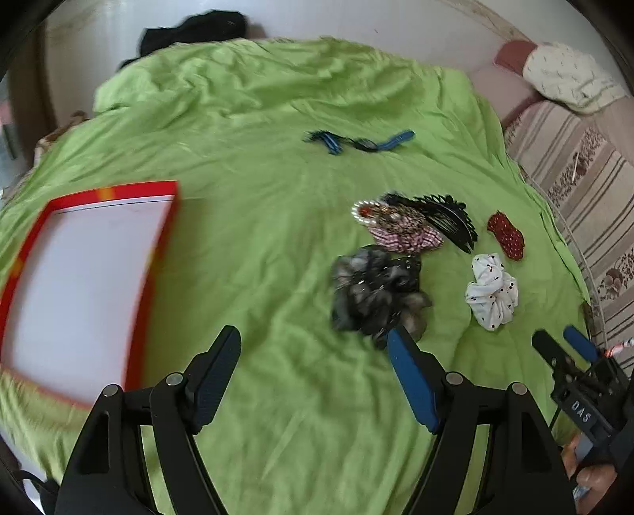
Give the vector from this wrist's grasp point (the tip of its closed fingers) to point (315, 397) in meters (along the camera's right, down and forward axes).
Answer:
(0.000, 0.066, 0.035)

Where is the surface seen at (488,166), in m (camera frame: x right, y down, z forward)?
(0.376, -0.213, 0.399)

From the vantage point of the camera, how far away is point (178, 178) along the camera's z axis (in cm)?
29.7

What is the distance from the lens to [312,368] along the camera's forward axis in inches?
7.12

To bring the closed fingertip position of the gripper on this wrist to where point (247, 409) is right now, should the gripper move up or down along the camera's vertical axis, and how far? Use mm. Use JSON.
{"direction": "down", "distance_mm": 72}

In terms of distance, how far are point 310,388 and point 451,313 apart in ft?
0.533

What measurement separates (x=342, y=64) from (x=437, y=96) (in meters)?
0.229

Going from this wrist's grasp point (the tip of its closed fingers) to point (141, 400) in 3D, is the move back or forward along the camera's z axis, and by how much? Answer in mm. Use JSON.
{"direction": "back", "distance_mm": 73}

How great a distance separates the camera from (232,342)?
0.097m

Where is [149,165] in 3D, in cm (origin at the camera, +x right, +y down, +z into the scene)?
(-27.4, -16.3, 30.8)

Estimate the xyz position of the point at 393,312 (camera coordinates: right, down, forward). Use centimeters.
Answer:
(6.2, 3.8, 18.3)

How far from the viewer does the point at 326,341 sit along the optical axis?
0.198m

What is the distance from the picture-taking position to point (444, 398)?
6.3cm

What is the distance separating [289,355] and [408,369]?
121 millimetres

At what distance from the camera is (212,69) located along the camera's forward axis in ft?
1.225

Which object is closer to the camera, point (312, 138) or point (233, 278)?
point (233, 278)

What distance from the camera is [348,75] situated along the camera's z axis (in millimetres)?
412

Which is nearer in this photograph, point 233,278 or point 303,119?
point 233,278

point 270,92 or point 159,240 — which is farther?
point 270,92

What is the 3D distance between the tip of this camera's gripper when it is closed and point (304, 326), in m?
0.076

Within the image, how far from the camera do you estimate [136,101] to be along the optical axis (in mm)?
382

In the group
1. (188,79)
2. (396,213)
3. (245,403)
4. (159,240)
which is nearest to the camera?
(245,403)

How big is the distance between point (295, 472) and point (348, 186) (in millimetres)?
335

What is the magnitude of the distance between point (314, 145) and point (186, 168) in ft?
0.702

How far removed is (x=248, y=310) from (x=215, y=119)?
17.06 inches

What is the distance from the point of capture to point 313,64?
393 millimetres

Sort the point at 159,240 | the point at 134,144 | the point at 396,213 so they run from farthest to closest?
the point at 134,144 > the point at 396,213 > the point at 159,240
